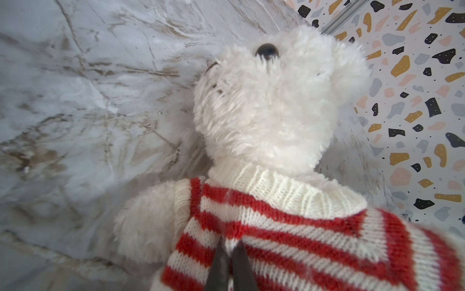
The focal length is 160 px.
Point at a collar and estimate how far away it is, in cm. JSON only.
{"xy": [317, 199], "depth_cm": 8.4}
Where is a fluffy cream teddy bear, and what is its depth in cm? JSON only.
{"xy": [318, 241], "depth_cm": 7.6}
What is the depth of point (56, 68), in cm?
12.1
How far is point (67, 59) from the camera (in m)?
0.13
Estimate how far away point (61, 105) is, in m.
0.12
